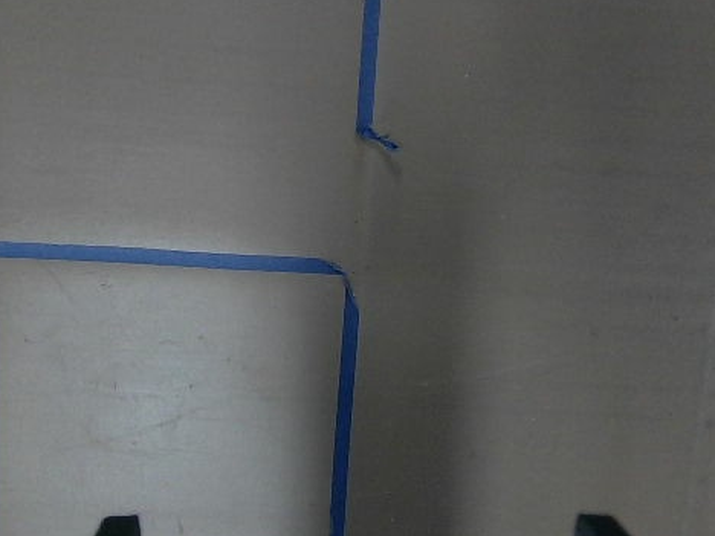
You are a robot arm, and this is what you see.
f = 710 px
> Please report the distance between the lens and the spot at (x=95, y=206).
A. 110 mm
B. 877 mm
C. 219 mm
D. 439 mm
D
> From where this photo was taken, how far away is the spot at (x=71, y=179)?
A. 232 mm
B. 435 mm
B
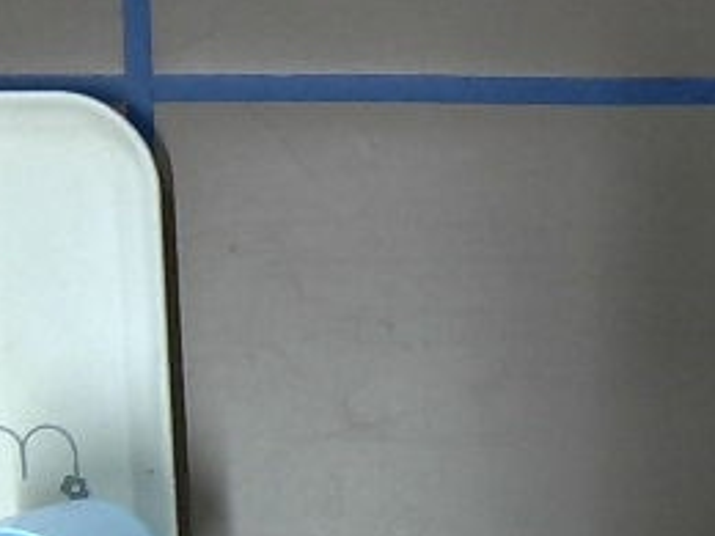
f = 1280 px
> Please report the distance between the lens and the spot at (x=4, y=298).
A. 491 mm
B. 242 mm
A
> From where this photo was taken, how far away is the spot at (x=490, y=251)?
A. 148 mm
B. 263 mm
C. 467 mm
C
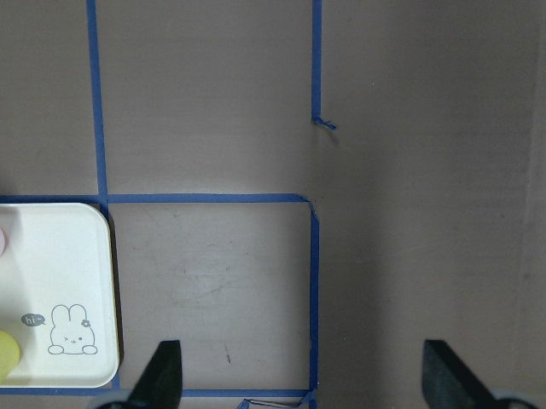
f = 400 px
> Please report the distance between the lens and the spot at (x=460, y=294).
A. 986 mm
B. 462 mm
B
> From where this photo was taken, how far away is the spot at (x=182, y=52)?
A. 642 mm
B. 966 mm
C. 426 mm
C
